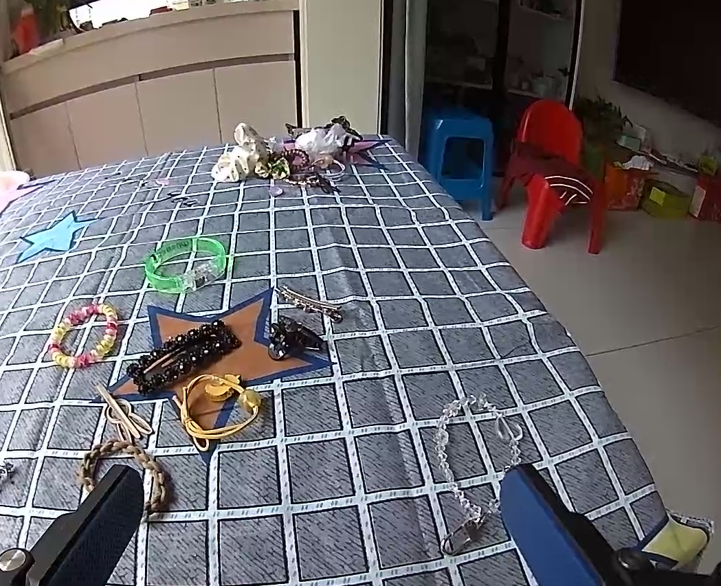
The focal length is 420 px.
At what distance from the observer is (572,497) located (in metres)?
0.20

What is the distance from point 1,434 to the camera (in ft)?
0.66

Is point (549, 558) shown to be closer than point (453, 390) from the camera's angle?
Yes

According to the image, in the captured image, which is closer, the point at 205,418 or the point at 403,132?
the point at 205,418

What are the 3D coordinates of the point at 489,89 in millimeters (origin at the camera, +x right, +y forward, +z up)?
(612, 1753, 959)

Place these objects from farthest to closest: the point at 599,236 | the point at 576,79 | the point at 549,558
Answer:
the point at 576,79
the point at 599,236
the point at 549,558

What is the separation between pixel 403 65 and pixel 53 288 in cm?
133.4

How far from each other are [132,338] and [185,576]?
0.626ft

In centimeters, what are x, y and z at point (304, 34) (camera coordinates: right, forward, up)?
(-15.9, 120.8, 86.5)

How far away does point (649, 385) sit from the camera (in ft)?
3.37

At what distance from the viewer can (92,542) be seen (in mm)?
65

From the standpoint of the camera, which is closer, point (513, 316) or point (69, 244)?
point (513, 316)

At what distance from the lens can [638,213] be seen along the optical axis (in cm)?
209.7

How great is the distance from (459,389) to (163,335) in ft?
0.71

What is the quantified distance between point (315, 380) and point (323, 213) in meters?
0.24

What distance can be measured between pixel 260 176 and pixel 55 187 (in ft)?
1.28

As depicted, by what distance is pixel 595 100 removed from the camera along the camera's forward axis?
2056mm

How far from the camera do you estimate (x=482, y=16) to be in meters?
1.54

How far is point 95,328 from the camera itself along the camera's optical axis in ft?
0.96

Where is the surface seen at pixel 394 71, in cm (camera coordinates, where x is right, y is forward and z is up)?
(13.2, 134.0, 78.0)

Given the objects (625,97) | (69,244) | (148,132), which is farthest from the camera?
(625,97)

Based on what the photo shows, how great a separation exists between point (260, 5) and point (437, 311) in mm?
1376

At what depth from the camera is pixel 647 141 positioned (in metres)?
2.25
